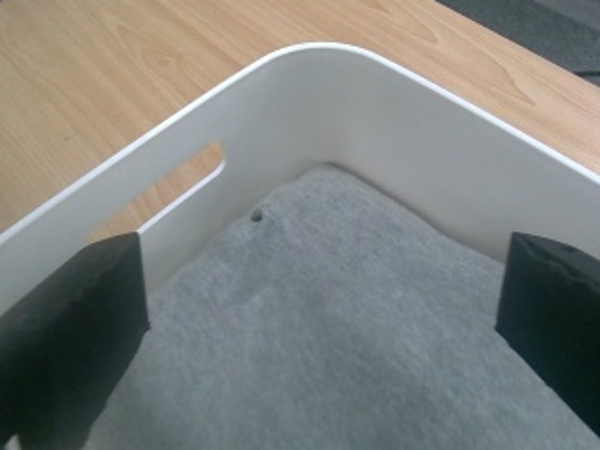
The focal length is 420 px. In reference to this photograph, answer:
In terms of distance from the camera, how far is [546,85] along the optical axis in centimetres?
30.2

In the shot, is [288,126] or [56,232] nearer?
[56,232]

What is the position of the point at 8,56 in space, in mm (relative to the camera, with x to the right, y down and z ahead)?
(-226, -130, 315)

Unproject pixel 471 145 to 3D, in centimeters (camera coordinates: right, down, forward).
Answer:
(6.9, -3.2, 17.1)

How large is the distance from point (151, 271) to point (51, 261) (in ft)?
0.17

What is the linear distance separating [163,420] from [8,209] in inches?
6.83

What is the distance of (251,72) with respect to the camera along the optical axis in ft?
0.56

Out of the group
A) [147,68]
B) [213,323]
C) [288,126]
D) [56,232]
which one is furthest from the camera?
[147,68]

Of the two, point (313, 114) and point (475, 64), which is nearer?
point (313, 114)

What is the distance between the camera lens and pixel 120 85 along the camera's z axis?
0.30m

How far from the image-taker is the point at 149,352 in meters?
0.17

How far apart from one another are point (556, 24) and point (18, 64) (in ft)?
4.93

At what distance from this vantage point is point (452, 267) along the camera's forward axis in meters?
0.17

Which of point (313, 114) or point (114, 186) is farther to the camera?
point (313, 114)

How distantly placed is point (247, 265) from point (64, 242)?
0.07m

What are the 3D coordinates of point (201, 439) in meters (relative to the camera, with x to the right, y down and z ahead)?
(-0.037, 0.081, 0.156)

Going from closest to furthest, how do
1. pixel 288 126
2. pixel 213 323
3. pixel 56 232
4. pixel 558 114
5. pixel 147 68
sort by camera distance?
pixel 56 232, pixel 213 323, pixel 288 126, pixel 558 114, pixel 147 68

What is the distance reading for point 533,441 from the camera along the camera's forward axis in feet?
0.47

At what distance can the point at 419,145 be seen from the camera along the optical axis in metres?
0.19

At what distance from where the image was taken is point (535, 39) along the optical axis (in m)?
1.28

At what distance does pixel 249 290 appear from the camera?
0.554 ft

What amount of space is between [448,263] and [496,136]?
5.3 centimetres
